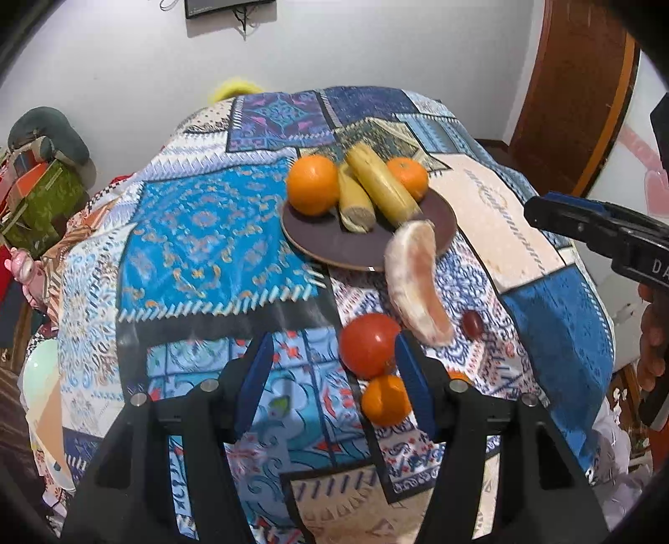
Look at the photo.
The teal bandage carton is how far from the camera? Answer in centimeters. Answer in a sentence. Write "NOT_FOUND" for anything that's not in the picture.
NOT_FOUND
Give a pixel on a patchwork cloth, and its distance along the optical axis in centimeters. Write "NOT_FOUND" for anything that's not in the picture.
x=201, y=234, 25.5 cm
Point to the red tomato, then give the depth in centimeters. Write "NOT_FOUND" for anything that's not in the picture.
x=369, y=344, 16.6 cm
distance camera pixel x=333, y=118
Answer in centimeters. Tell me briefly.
Around 47.1 cm.
